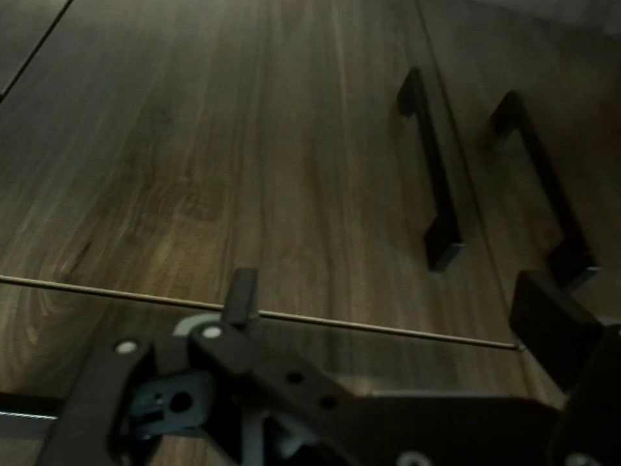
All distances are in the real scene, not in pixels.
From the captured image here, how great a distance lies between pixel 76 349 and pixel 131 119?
0.670 feet

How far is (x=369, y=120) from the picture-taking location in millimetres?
474

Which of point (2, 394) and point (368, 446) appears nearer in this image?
point (368, 446)

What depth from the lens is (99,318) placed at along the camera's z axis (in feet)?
0.901

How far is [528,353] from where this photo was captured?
33.7cm

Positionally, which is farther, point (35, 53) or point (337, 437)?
point (35, 53)

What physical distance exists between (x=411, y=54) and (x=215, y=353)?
1.808ft

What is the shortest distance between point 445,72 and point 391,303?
352 mm

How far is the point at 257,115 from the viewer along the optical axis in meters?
0.433

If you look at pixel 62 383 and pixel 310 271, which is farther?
pixel 310 271

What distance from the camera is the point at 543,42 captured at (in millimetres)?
716

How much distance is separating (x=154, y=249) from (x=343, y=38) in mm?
376

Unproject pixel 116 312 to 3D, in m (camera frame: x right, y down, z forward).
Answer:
(-0.116, 0.048, 0.280)

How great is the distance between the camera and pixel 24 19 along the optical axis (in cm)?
42.6

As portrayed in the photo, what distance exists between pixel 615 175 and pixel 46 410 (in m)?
0.571

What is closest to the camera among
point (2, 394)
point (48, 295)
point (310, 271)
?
point (2, 394)

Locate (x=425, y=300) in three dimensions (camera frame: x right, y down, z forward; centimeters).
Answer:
(8.3, 4.9, 34.7)

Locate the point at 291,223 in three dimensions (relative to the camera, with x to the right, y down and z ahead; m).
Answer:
(-0.015, -0.007, 0.362)

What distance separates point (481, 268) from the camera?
1.257 ft

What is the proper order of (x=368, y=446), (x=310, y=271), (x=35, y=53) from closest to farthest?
(x=368, y=446) → (x=310, y=271) → (x=35, y=53)

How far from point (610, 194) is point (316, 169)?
0.322 meters

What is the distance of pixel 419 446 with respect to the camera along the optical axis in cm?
7.5

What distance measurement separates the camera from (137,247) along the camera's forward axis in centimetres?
31.2
